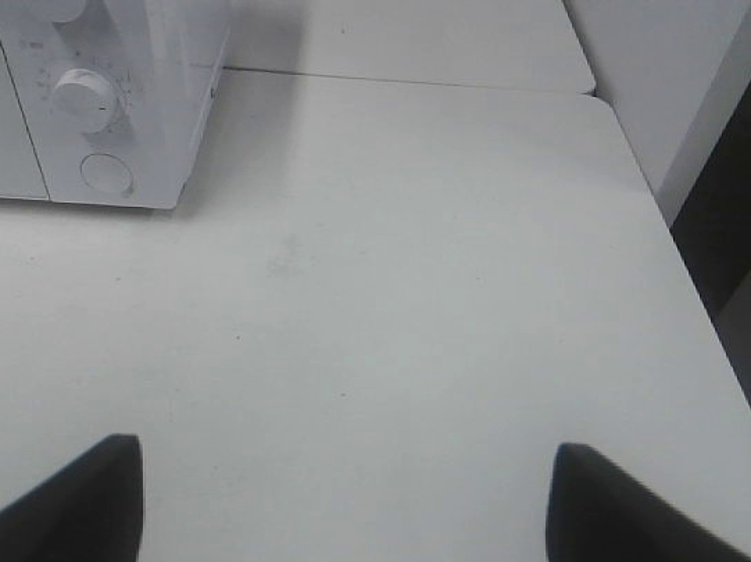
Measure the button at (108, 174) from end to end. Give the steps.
Actual size ≈ 3.6 cm
Endpoints: (82, 174), (132, 174)
Size in the image = 132 - 82 = 50 px
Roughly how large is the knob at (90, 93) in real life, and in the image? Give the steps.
Actual size ≈ 3.5 cm
Endpoints: (69, 118), (105, 78)
Size in the image = √((105 - 69)² + (118 - 78)²) = 54 px
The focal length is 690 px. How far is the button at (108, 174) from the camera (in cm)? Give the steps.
Distance from the camera = focal length × actual size / size in the image = 690 × 3.6 / 50 = 49.7 cm
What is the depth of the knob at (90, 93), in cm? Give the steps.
Distance from the camera = focal length × actual size / size in the image = 690 × 3.5 / 54 = 44.7 cm
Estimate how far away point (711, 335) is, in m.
0.488
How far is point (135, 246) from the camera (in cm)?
51.3
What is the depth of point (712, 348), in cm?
47.9
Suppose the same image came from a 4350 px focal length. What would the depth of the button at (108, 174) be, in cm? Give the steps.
Distance from the camera = focal length × actual size / size in the image = 4350 × 3.6 / 50 = 313.2 cm
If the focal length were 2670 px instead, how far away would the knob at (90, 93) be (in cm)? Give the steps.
Distance from the camera = focal length × actual size / size in the image = 2670 × 3.5 / 54 = 173.1 cm
